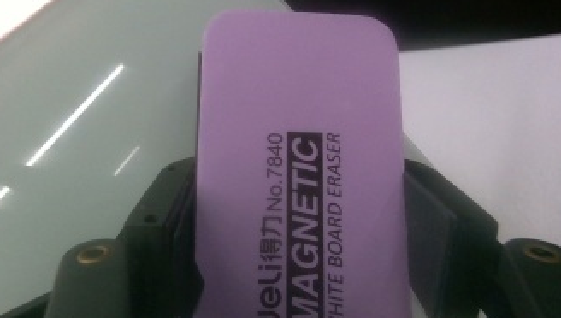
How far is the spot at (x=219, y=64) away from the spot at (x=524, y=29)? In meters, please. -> Around 0.458 m, point to point.
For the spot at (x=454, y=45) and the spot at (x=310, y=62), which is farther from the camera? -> That's the spot at (x=454, y=45).
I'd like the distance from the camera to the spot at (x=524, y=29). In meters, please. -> I'd estimate 0.424 m.
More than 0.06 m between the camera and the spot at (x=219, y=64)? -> Yes
